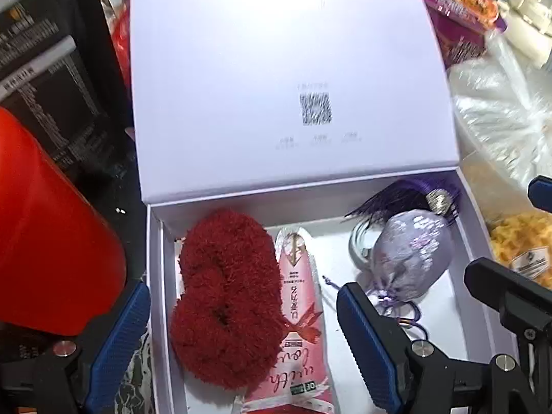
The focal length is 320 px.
[request] Getting the open lilac gift box at x=168, y=367 to the purple tassel means moving it which way on screen, right or left?
(1) left (2) right
[reply] 2
[request] Horizontal direction for moving the box lid to the purple tassel? (left/right)
(1) right (2) left
[reply] 1
[request] I need the red canister at the purple tassel. Do I move it left or right in the picture?
(1) left (2) right
[reply] 2
